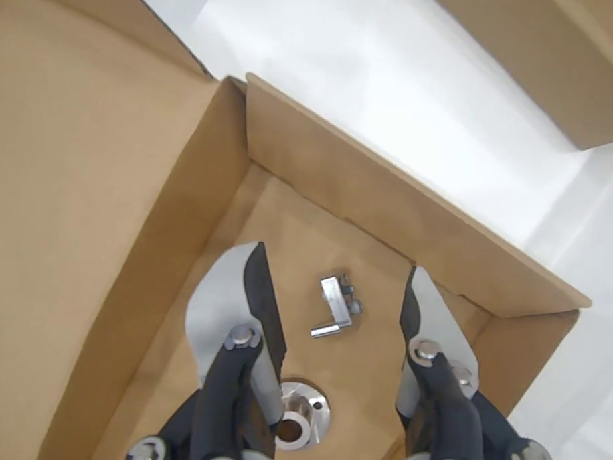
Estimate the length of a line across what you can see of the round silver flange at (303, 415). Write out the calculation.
Physical size ≈ 4.6 cm
Endpoints: (301, 448), (307, 383)
Size in the image = √((307 - 301)² + (448 - 383)²) = 65 px
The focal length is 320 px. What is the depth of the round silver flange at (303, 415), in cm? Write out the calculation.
Distance from the camera = focal length × physical size / size in the image = 320 × 4.6 / 65 = 22.6 cm
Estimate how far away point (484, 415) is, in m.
0.083
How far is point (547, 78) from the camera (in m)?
0.189
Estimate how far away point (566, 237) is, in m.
0.222
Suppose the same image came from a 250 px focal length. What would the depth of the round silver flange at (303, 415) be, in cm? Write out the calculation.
Distance from the camera = focal length × physical size / size in the image = 250 × 4.6 / 65 = 17.7 cm
